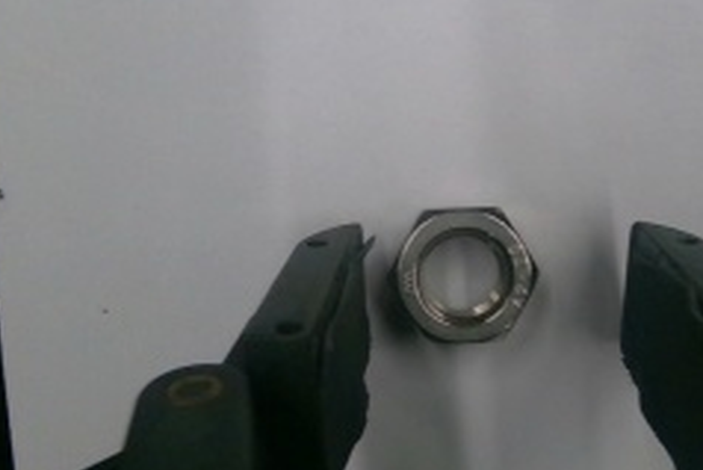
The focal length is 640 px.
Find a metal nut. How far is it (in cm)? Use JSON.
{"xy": [479, 323], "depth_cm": 9.9}
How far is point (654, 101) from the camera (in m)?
0.110
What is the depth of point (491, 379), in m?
0.111
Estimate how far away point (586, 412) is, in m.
0.112
